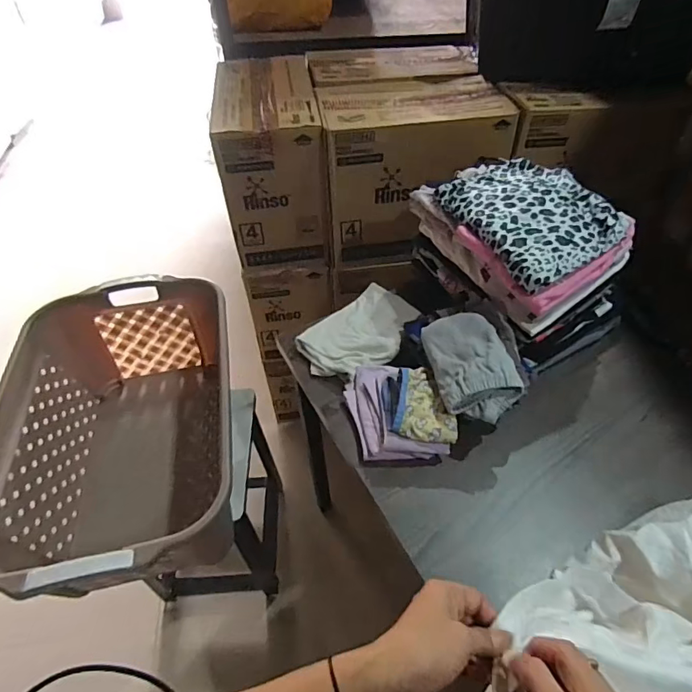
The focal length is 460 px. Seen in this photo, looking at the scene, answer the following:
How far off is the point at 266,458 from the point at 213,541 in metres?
0.580

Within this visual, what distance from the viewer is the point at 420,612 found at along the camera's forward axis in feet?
1.243

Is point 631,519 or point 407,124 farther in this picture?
point 407,124

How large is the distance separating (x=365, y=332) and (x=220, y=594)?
0.913 metres

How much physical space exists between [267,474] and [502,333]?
937 millimetres

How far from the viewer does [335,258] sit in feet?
3.556

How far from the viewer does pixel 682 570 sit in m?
0.504

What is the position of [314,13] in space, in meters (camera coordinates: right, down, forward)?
(-0.088, -0.961, 1.253)

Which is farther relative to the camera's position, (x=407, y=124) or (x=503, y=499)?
(x=407, y=124)

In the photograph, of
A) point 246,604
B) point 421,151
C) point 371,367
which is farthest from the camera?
point 246,604

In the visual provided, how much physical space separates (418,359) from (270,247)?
0.476 metres

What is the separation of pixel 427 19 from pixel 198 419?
1.349 meters

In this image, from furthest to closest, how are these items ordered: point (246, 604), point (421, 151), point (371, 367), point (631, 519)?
point (246, 604) > point (421, 151) > point (371, 367) > point (631, 519)

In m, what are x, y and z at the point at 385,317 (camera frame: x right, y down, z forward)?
(0.076, -0.056, 0.851)

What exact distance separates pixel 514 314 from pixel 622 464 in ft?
0.889

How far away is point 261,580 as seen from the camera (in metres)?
1.321

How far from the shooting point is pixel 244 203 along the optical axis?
3.149 ft

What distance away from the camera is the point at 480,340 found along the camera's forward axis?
678 millimetres

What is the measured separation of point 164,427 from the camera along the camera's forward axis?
1034 millimetres

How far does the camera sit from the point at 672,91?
92.8 cm

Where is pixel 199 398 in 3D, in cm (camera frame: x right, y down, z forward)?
(-32.6, 11.2, 105.6)

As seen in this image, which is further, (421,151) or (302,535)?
(302,535)

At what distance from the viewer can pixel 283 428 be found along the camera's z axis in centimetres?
159.3
